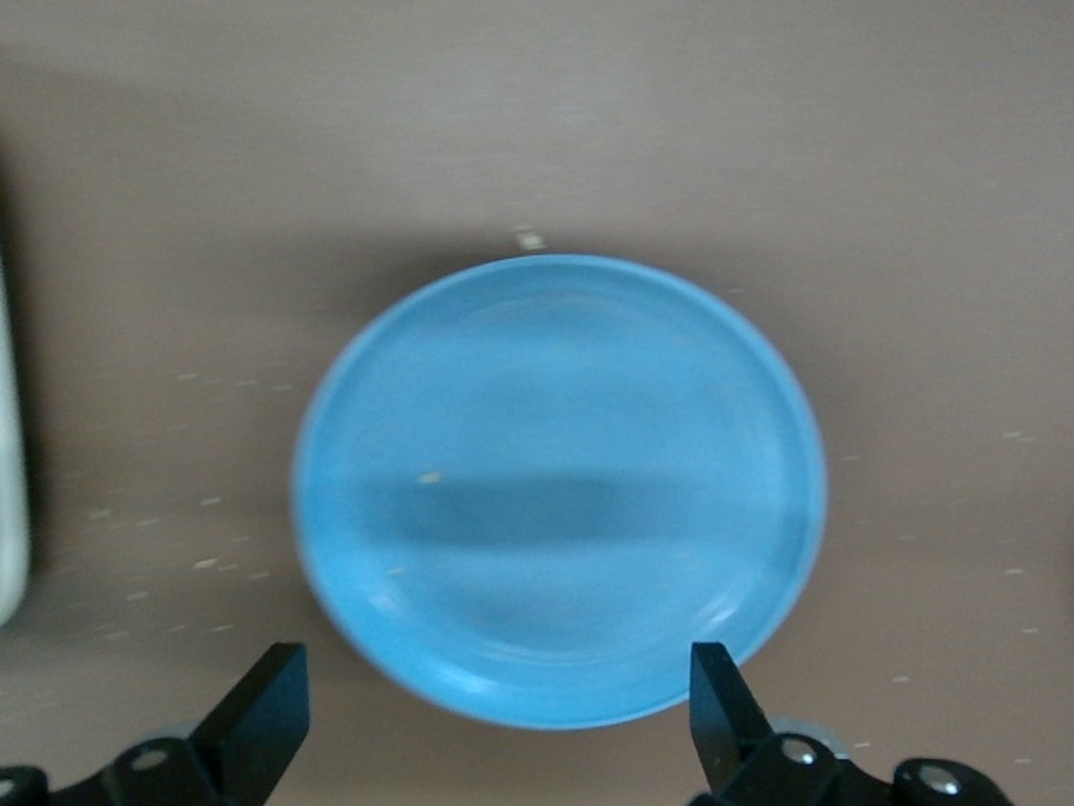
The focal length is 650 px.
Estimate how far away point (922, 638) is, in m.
0.30
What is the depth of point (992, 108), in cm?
22.9
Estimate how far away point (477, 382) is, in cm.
24.9
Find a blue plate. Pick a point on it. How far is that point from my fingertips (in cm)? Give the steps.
Where the fingertips would meet: at (502, 656), depth ≈ 16.4 cm
Blue plate: at (561, 457), depth ≈ 26.0 cm
Forward = object depth - fingertip depth = 26.0 - 16.4 = 9.6 cm
Right of the fingertips ≈ 1.8 cm
Down from the fingertips ≈ -4.3 cm
Distance = √(forward² + right² + down²) = √(9.6² + 1.8² + (-4.3)²) = 10.7 cm
